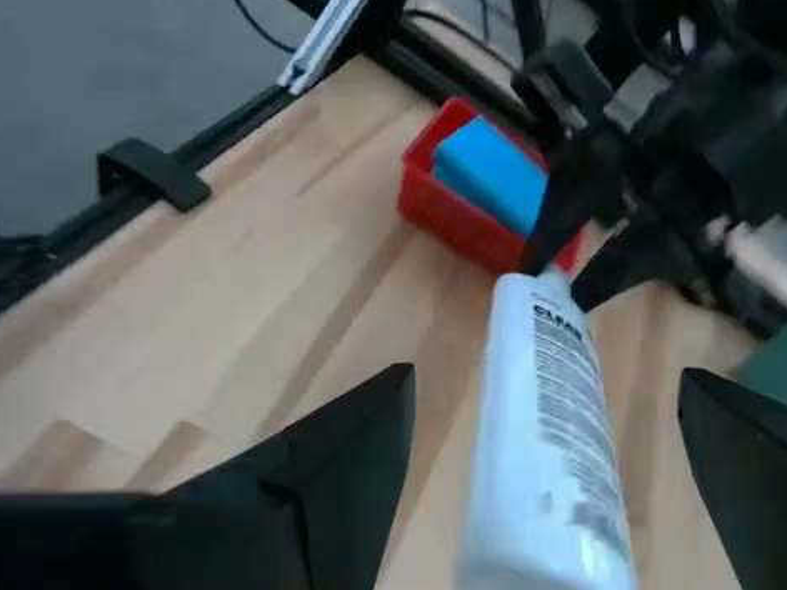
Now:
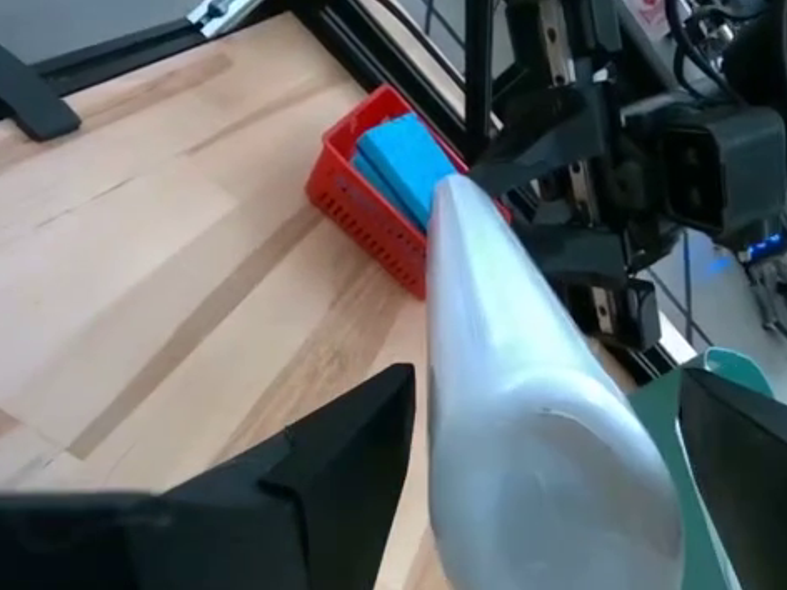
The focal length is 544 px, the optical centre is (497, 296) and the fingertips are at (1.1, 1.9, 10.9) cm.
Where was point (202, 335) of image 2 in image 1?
[331, 348]
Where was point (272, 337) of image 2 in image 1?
[389, 343]
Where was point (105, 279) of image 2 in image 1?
[249, 312]
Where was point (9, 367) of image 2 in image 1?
[189, 390]
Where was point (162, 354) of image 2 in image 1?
[302, 368]
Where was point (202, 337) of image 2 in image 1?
[331, 350]
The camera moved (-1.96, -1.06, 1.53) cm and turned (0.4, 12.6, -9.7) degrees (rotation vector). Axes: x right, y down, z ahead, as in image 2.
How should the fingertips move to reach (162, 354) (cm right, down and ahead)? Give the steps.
In image 1: (302, 368)
Lens distortion: small
With the camera's turn undone = (302, 368) rotated by (-0.4, -12.6, 9.7) degrees = (142, 332)
Parallax in y = 332 - 354 = -22 px
Pixels from centre = 332 - 296 = 36 px
Depth = (focal length * move down - pixels from centre * move ahead) / parallax = (544 * (-1.06) - 36 * 1.53) / (-22) = (-576.64 - 55.08) / (-22) = -631.72 / (-22) = 28.7 cm
Right of the camera = (x - centre x) * depth / focal length = (162 - 497) * 28.7 / 544 = -17.7 cm
Down from the camera = (y - centre y) * depth / focal length = (354 - 296) * 28.7 / 544 = 3.1 cm
Offset = (right, down, depth) - fingertips = (-17.7, 3.1, 28.7) - (1.1, 1.9, 10.9) = (-18.8, 1.2, 17.8) cm
Between the fingers? no
